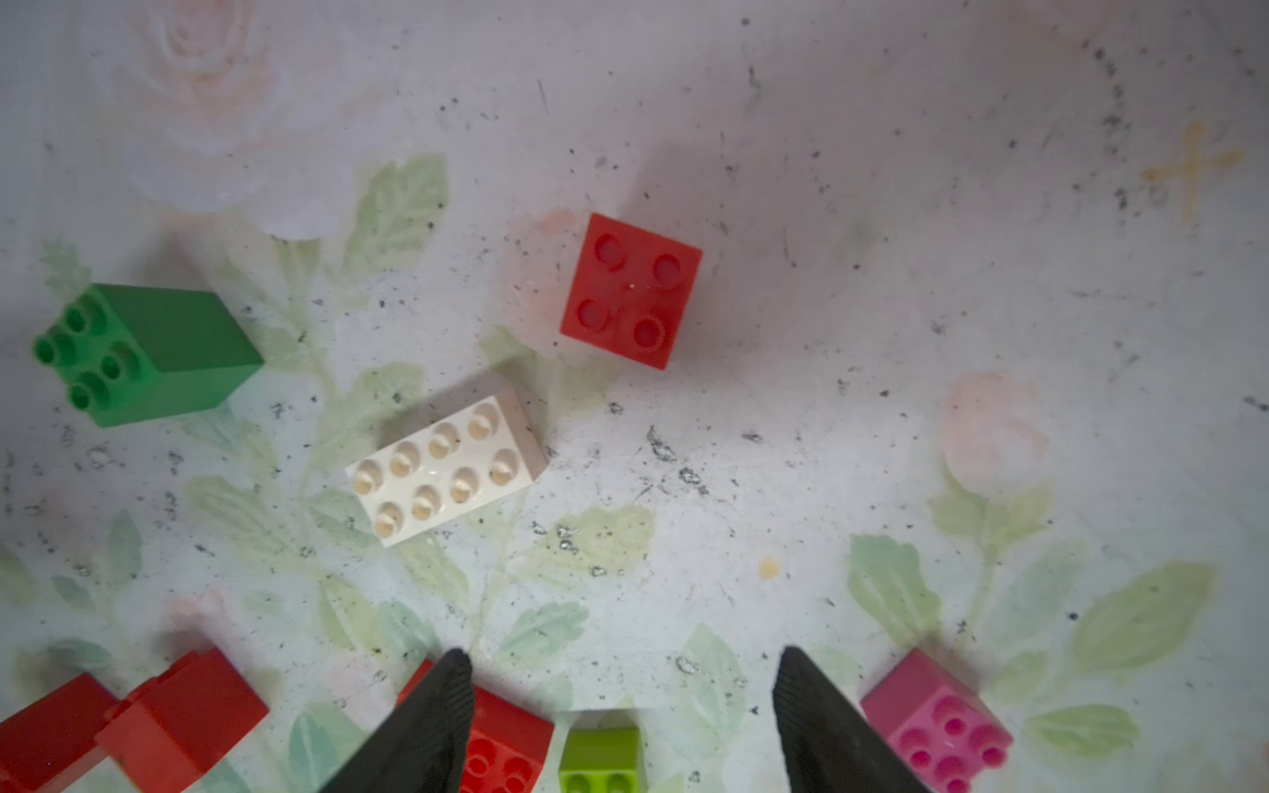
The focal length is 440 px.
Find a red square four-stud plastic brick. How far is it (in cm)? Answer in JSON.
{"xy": [630, 289], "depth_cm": 12.0}
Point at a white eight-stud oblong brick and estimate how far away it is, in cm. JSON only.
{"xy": [447, 466], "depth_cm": 15.6}
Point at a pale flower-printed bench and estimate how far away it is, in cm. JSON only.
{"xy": [892, 275], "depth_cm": 14.8}
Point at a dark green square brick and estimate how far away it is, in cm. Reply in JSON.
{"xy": [144, 353], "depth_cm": 14.3}
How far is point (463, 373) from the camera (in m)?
0.169
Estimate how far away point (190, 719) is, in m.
0.184
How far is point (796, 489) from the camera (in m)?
0.164
